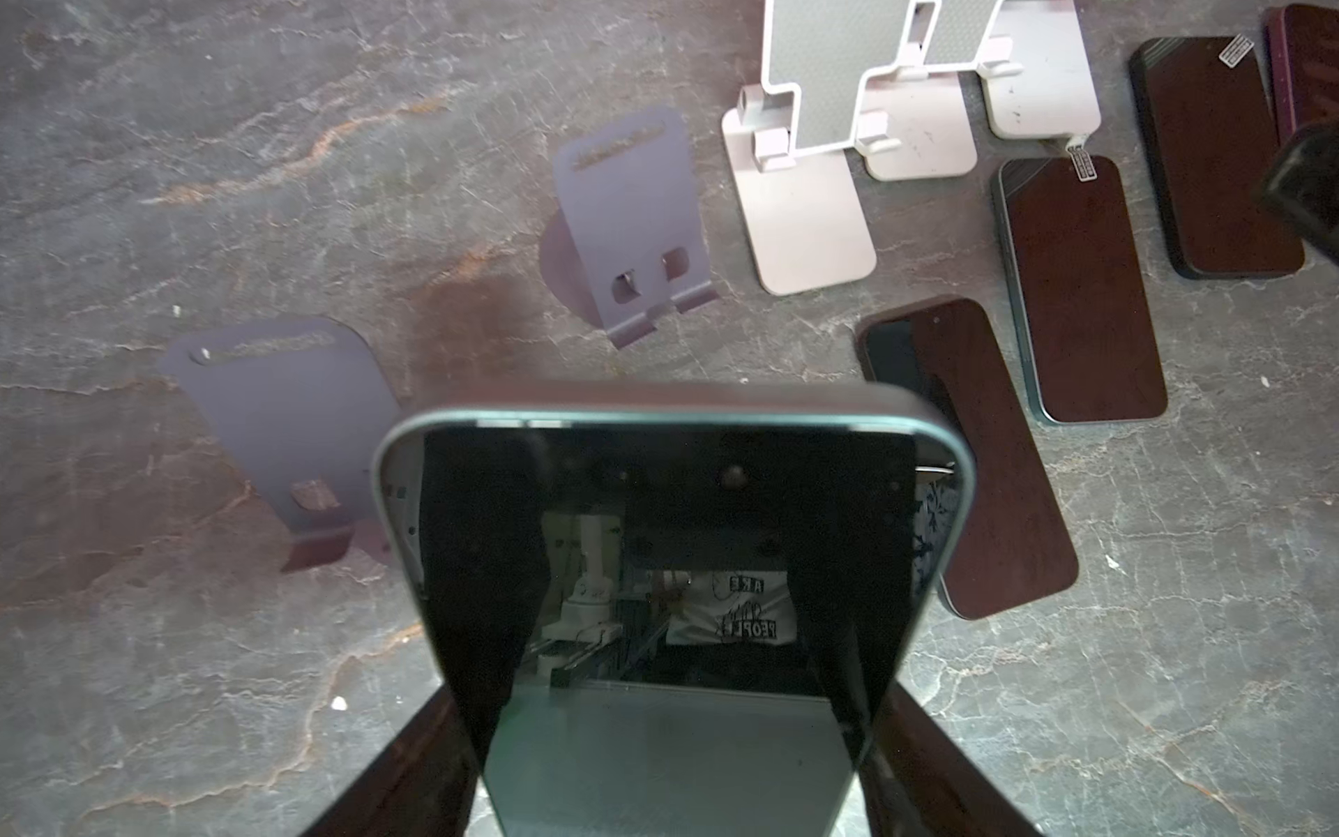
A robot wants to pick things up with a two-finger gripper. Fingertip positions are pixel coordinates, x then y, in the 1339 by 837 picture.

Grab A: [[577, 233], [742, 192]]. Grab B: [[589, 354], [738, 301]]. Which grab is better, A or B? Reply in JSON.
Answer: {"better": "B", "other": "finger_hits_object"}

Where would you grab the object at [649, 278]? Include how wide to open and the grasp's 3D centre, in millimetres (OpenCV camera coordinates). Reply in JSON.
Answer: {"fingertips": [[545, 263], [721, 169]], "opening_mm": 88, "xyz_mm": [-13, -82, 206]}

